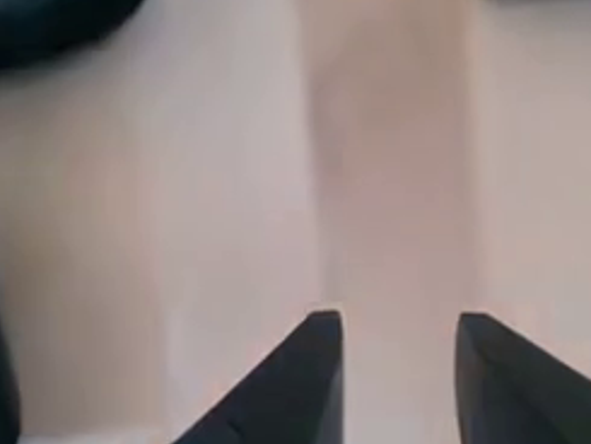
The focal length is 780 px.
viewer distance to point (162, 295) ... 20.7 centimeters
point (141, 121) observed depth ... 20.7 centimeters
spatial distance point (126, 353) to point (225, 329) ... 2.6 centimeters
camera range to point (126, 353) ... 20.5 centimeters
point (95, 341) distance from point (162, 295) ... 2.1 centimeters
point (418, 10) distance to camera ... 22.4 centimeters
